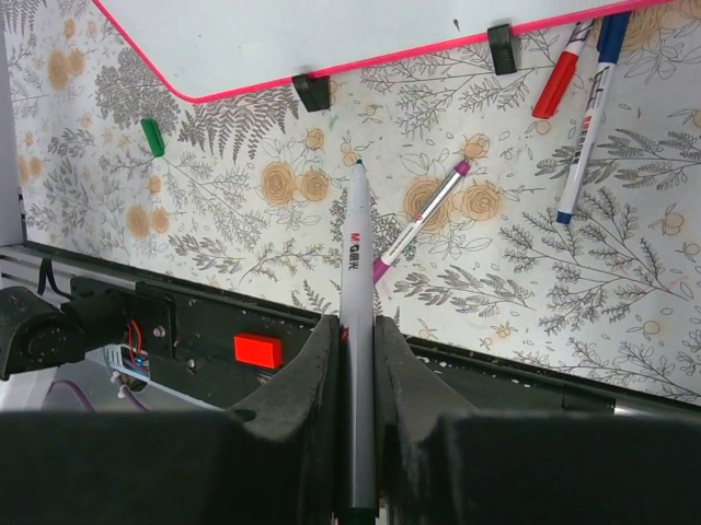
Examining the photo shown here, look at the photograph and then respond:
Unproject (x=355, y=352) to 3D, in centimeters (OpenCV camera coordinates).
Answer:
(0.1, 2.3, 12.0)

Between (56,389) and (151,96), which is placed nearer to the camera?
(151,96)

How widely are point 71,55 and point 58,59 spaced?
0.096ft

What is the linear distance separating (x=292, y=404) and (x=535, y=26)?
28.7 centimetres

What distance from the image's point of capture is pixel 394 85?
14.23 inches

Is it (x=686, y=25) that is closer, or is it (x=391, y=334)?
(x=391, y=334)

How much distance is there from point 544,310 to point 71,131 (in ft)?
1.904

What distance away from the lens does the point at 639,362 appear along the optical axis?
0.305 meters

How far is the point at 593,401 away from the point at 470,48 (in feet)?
0.855

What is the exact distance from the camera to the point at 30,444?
1.31 inches

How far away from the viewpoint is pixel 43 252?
0.683m

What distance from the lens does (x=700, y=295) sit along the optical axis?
0.924ft

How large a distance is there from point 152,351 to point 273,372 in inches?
7.25

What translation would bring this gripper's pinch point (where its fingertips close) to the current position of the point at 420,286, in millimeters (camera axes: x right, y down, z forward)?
(53, -1, 229)

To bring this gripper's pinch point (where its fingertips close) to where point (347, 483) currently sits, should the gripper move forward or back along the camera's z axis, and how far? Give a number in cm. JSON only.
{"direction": "back", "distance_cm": 5.7}

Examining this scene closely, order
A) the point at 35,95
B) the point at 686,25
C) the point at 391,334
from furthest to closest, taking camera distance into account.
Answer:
the point at 35,95 > the point at 686,25 > the point at 391,334

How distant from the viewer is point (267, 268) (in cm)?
45.9

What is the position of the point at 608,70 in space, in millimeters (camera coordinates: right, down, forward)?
(155, -115, 280)

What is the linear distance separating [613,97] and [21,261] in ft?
2.577

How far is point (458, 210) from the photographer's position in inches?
13.87

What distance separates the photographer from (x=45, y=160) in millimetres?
632

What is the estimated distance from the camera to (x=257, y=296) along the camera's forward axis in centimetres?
47.2

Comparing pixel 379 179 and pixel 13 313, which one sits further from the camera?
pixel 13 313

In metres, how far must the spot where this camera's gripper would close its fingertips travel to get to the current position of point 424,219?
0.223

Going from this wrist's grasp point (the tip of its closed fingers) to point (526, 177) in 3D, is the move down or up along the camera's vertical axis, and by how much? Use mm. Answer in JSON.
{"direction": "up", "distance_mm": 78}

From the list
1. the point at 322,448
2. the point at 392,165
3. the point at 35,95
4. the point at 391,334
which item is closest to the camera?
the point at 322,448

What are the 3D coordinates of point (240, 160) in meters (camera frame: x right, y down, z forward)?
(-0.105, -0.098, 0.455)
